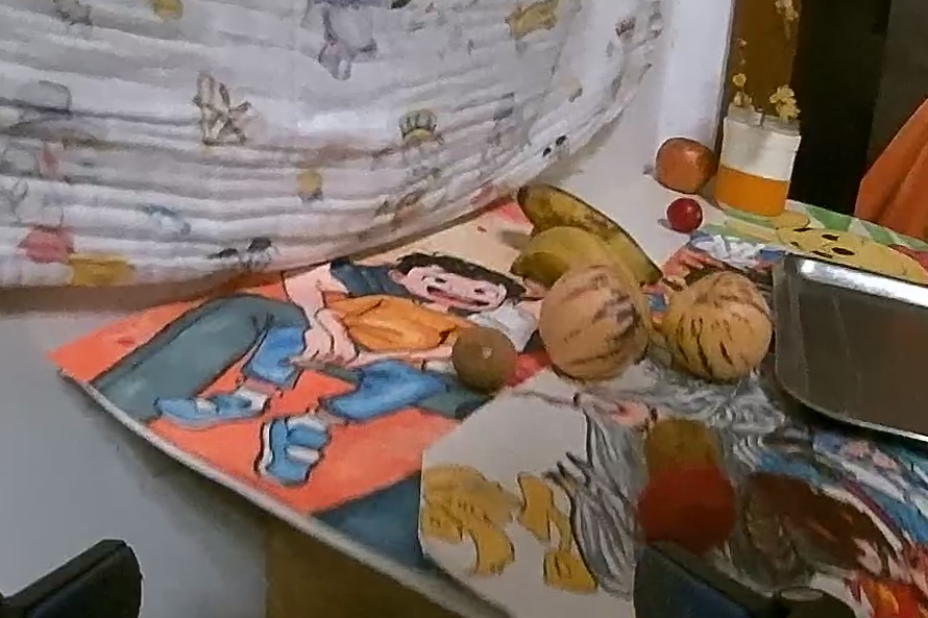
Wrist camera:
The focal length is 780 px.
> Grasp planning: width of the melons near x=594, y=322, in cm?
~4.9 cm
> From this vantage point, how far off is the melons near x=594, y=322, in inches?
~12.7 in
